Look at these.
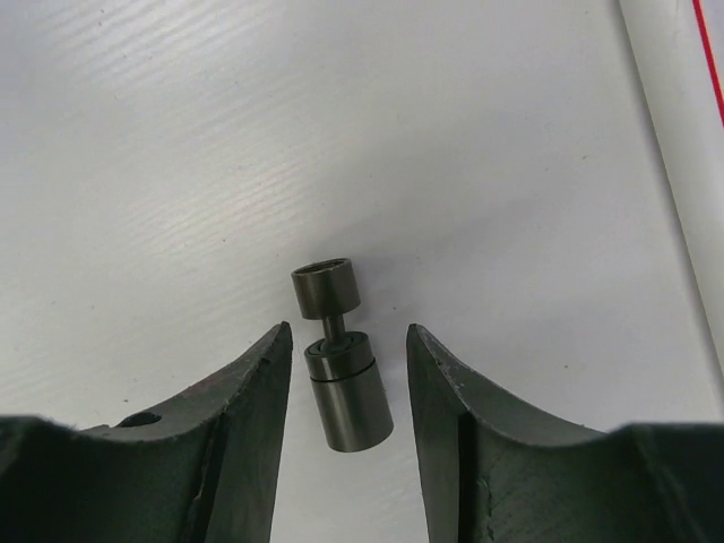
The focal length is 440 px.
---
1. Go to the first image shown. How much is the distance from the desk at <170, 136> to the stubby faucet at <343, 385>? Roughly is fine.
~12cm
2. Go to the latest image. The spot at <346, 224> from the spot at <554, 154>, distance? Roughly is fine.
~9cm
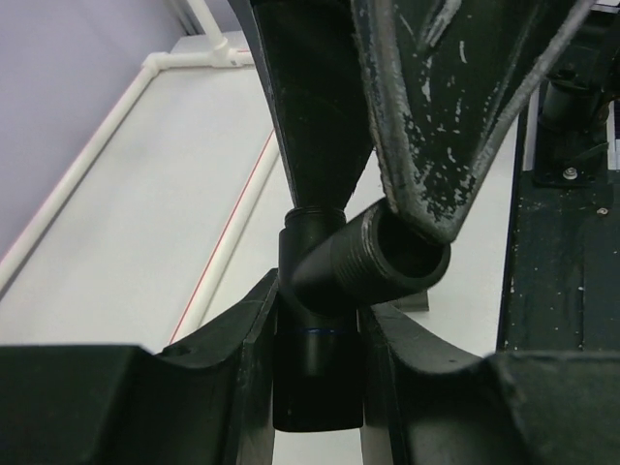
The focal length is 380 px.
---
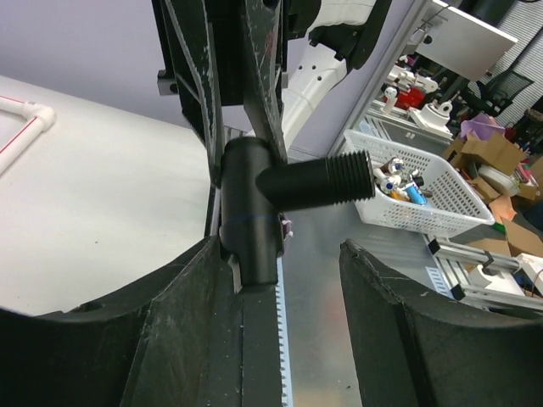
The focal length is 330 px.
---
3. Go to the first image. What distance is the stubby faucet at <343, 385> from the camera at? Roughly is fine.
~16cm
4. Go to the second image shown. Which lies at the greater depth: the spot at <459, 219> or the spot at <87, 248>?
the spot at <87, 248>
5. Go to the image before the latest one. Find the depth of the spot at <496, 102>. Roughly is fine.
~7cm
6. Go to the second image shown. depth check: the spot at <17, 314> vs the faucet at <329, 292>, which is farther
the spot at <17, 314>
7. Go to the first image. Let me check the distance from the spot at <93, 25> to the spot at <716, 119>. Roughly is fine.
~23cm
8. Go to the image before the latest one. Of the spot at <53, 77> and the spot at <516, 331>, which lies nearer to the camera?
the spot at <516, 331>
